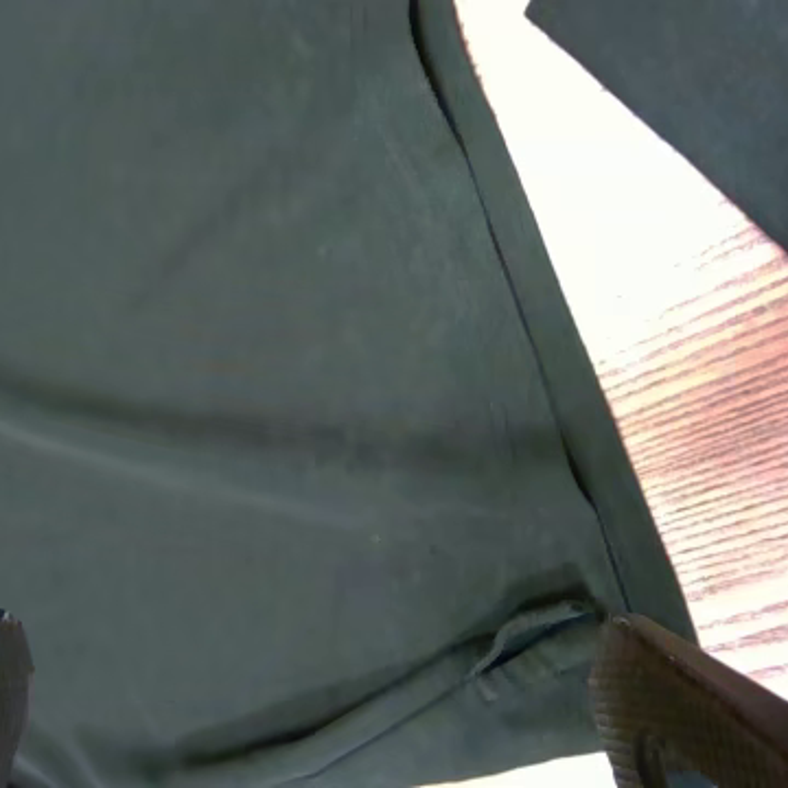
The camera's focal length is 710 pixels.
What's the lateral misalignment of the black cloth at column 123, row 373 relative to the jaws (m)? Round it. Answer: Left 0.07 m.
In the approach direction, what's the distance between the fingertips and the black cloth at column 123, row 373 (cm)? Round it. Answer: 18 cm.
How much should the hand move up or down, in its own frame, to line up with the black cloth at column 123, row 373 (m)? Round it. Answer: Down 0.04 m.
